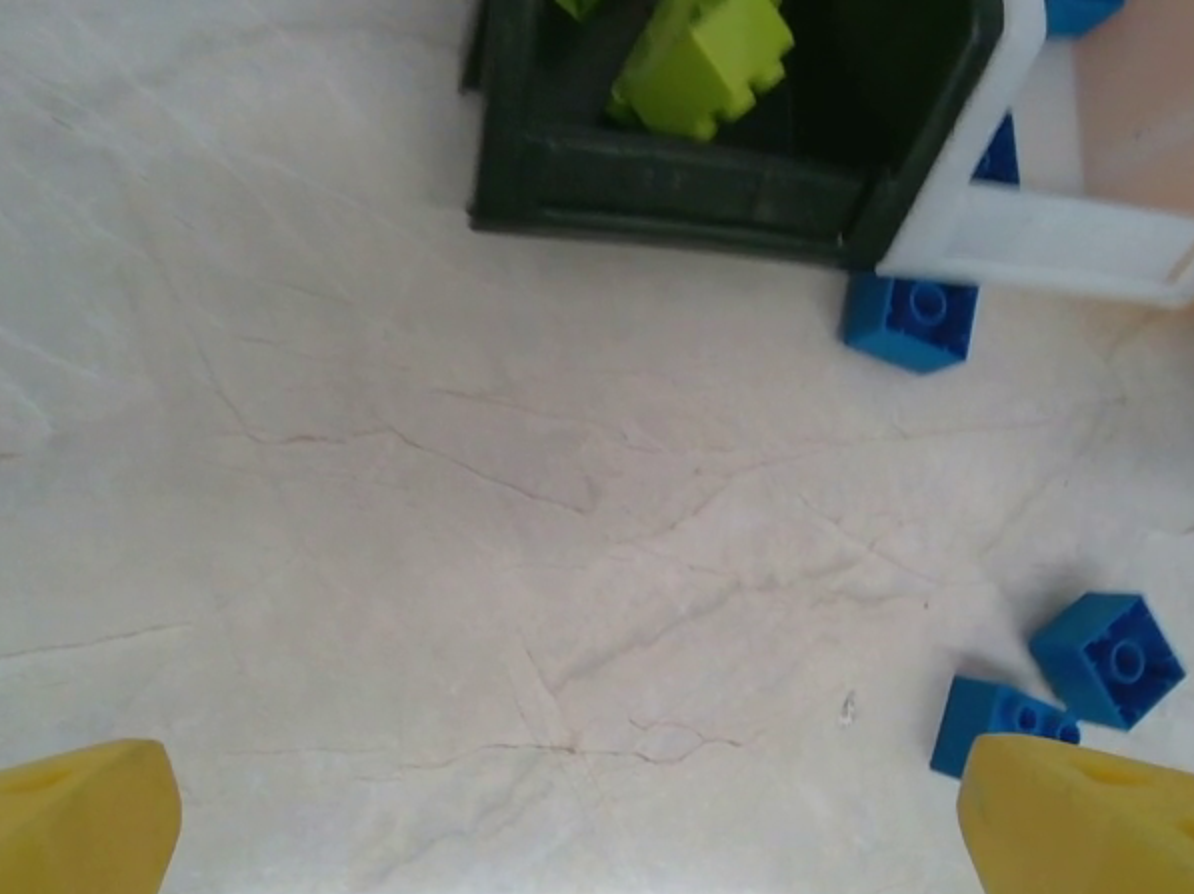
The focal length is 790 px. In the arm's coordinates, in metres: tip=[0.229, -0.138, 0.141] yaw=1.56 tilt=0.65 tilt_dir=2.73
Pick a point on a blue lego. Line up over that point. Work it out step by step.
Blue lego: pixel (911, 321)
Going straight down, the gripper lands at: (430, 676)
Offset right in the image ≈ 0.140 m
Offset up in the image ≈ 0.104 m
Image right, in the arm's axes = (cos(yaw), sin(yaw)) = (cos(1.56), sin(1.56)) = (0.011, 1.000)
Image up, in the arm's axes = (-sin(yaw), cos(yaw)) = (-1.000, 0.011)
Move = offset right × image right + offset up × image up = 0.140 × (0.011, 1.000) + 0.104 × (-1.000, 0.011) = (-0.102, 0.141) m
New position = tip + move = (0.229, -0.138) + (-0.102, 0.141) = (0.127, 0.003) m
Distance to move = √((-0.102)² + 0.141²) = 0.174 m
Lined up before the move (within 0.02 m)? 0.174 ≥ 0.02, so no
